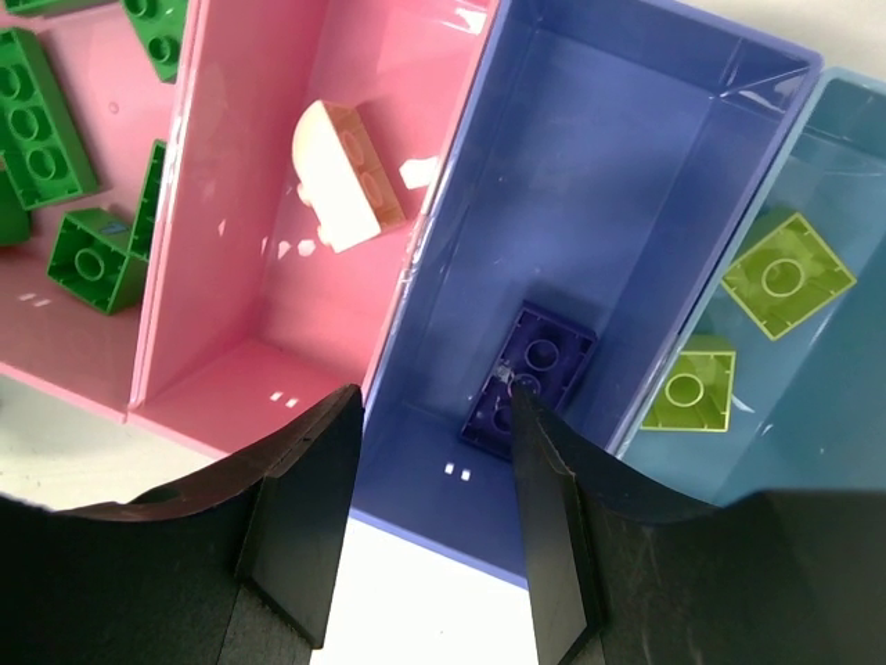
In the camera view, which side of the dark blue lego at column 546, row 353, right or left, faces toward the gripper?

left

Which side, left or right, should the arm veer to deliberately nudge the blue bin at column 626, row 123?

right

